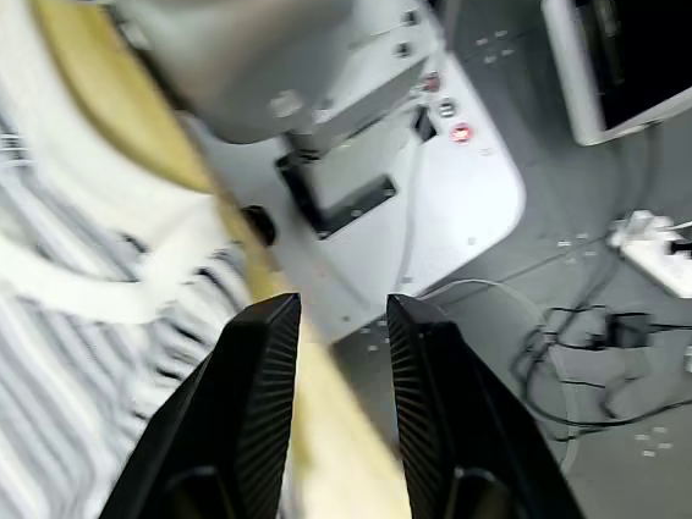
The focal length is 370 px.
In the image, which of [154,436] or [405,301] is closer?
[154,436]

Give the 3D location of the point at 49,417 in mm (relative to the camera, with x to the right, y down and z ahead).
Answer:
(-116, 62, 143)

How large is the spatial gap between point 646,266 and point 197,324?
1.00m

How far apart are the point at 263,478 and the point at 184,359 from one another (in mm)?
101

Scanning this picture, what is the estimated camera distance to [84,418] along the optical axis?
0.14 meters

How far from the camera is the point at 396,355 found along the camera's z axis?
3.31 inches

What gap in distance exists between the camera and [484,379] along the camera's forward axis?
62 millimetres

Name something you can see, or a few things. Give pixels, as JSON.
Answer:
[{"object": "power strip", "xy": [663, 247]}]

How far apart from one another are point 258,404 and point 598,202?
0.99 metres

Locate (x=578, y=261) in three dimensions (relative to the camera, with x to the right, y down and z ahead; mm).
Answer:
(536, 6, 843)

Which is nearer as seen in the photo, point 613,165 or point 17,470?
point 17,470

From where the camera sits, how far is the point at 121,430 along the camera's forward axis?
149 mm

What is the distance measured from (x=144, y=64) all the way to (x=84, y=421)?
0.14m

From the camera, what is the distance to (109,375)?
0.483 feet

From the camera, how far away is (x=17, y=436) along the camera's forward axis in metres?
0.14

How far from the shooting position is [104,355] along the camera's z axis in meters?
0.15

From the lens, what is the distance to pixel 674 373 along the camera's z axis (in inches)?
32.05
